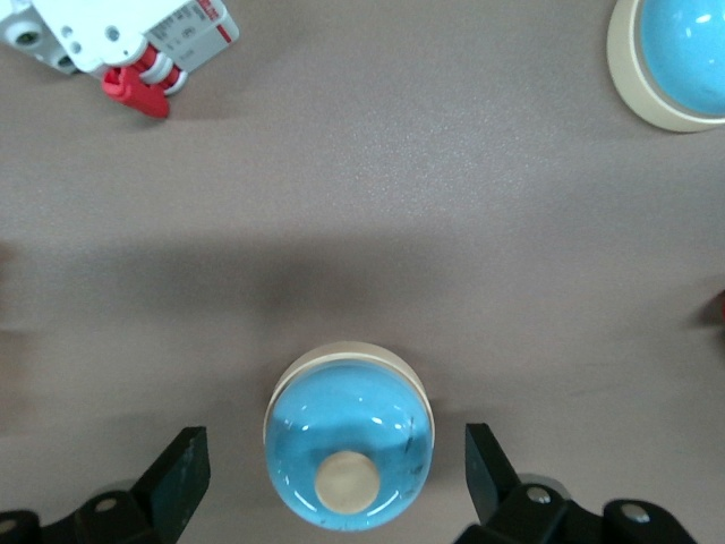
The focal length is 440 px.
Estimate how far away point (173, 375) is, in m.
0.17
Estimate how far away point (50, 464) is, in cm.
17.0
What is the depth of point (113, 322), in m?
0.16
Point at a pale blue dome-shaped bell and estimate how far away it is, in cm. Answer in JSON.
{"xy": [348, 422], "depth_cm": 13.7}
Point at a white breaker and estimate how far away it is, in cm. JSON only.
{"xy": [142, 45], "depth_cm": 12.3}
